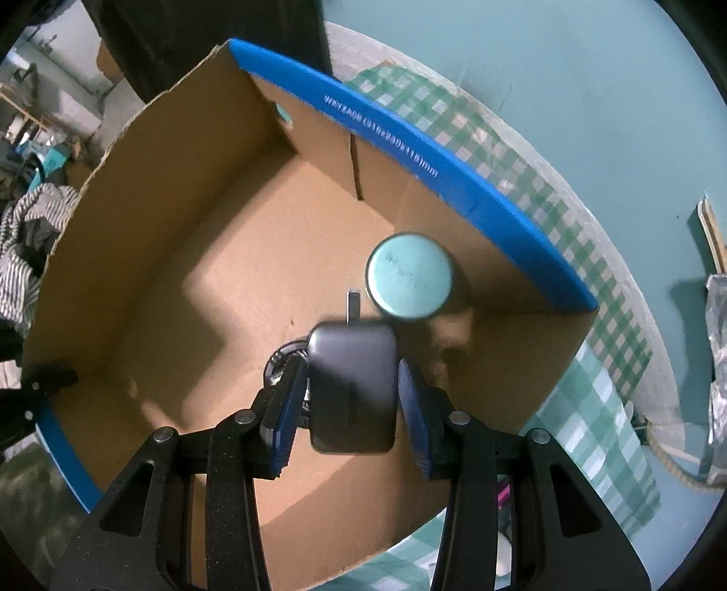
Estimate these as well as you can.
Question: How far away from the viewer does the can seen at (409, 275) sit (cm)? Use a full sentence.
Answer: The z-distance from the camera to the can seen at (409, 275) is 12.4 cm.

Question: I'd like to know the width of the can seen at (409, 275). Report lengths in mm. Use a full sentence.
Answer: The real width of the can seen at (409, 275) is roughly 40 mm.

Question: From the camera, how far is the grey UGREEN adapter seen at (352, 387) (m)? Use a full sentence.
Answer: Along the camera's viewing axis, the grey UGREEN adapter seen at (352, 387) is 0.122 m out.

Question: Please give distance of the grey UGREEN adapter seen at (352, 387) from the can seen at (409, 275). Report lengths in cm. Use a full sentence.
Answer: A string stretched from the grey UGREEN adapter seen at (352, 387) to the can seen at (409, 275) would measure 5.6 cm.

